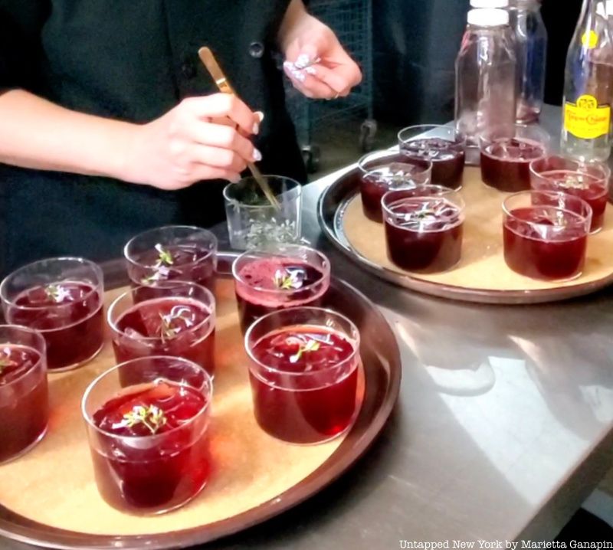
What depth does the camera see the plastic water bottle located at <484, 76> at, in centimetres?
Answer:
around 139.7 cm
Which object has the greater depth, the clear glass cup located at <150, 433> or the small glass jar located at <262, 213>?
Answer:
the small glass jar
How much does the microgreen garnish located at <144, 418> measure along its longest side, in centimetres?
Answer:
around 3.6 cm
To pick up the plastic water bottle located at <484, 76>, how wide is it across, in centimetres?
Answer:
around 6.6 cm
